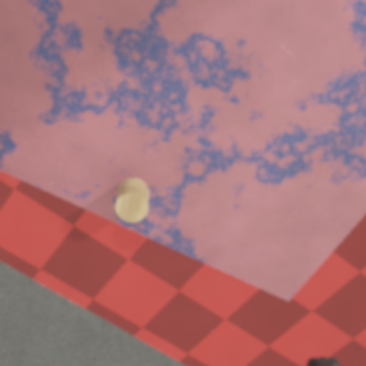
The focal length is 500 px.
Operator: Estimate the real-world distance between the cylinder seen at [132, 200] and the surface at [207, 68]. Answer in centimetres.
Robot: Best guess: 10.4 cm.
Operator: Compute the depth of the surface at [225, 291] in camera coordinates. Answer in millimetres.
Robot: About 438 mm from the camera.
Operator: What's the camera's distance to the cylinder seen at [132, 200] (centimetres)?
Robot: 36.6 cm, roughly.
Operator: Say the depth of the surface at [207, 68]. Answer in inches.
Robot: Depth: 14.0 in.
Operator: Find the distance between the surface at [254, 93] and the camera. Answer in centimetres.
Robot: The depth is 36.5 cm.
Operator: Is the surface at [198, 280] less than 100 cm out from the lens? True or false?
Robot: true
